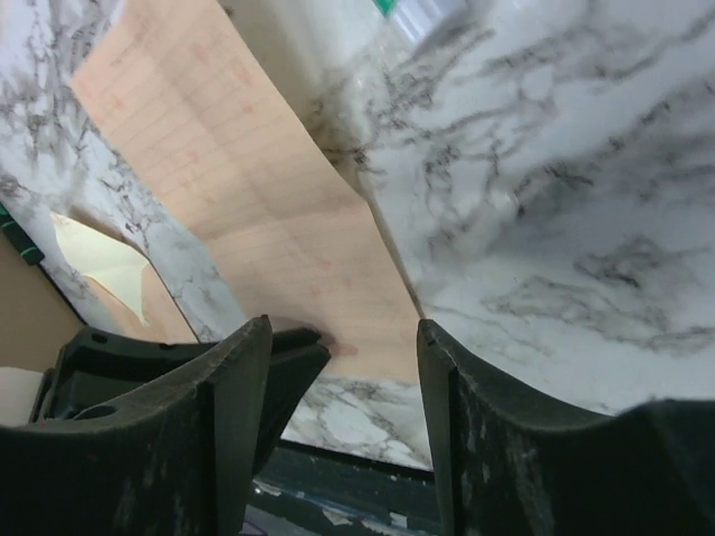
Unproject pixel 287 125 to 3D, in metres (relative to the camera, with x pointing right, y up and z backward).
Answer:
(-0.030, 0.060, -0.181)

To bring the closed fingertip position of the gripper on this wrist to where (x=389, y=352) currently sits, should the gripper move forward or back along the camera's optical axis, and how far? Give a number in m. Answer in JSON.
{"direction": "forward", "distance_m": 0.081}

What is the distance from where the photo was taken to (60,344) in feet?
1.651

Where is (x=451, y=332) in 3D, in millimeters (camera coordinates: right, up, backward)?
(41, -27, -197)

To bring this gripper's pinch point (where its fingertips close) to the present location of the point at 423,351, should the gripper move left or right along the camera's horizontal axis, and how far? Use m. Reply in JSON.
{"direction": "right", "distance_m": 0.025}

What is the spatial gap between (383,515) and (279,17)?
1.121ft

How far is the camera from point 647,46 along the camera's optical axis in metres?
0.108

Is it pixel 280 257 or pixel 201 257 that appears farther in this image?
pixel 201 257

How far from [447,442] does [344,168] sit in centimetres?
12.0

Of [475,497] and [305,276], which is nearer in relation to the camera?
[475,497]

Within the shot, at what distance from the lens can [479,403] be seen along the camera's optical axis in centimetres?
7.7

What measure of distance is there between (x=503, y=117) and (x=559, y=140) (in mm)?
18

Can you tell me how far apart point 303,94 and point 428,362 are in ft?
0.382

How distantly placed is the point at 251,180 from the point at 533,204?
131mm

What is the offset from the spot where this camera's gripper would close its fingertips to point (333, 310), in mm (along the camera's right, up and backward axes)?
(-9, -2, -89)

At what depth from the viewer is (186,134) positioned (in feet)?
0.706

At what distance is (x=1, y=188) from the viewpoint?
44.4cm

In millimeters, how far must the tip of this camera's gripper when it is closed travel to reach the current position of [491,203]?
68

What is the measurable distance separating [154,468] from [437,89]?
0.132 m

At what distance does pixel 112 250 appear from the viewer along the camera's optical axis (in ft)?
1.195

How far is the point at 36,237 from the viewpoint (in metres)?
0.465

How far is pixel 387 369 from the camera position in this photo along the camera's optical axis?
23.8 centimetres

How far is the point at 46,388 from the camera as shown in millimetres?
199

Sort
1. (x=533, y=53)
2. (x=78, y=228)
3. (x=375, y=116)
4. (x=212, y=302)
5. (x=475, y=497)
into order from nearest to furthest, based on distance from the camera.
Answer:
(x=475, y=497), (x=533, y=53), (x=375, y=116), (x=212, y=302), (x=78, y=228)

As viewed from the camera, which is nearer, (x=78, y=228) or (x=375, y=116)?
(x=375, y=116)

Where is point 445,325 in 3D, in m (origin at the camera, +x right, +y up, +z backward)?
(0.038, -0.024, -0.197)

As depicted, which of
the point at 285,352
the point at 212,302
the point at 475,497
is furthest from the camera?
the point at 212,302
